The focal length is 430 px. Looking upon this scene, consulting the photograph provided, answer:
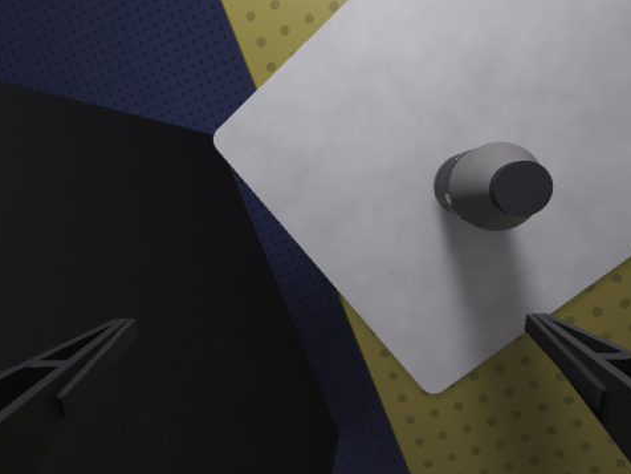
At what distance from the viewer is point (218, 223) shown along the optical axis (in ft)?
3.630

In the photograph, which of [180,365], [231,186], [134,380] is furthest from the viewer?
[231,186]

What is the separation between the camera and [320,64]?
412mm

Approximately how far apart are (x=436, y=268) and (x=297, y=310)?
98.7 cm

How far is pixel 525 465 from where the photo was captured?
0.432 m

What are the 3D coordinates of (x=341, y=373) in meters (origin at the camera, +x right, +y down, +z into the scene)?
(0.083, 0.440, 1.371)

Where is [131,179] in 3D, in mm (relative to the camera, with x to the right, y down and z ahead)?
(-345, -107, 814)

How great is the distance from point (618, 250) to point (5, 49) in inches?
69.36

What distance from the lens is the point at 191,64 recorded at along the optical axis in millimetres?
1321

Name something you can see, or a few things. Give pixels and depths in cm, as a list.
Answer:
- bottle (505,187): 22.7 cm

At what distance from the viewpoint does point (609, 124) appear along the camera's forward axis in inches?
14.77

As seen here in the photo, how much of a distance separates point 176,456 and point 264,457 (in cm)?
29.2

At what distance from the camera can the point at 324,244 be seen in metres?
0.434

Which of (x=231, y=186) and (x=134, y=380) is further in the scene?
(x=231, y=186)

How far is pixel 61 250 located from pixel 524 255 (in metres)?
0.579

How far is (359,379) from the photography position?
53.65 inches

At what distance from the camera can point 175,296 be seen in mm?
808
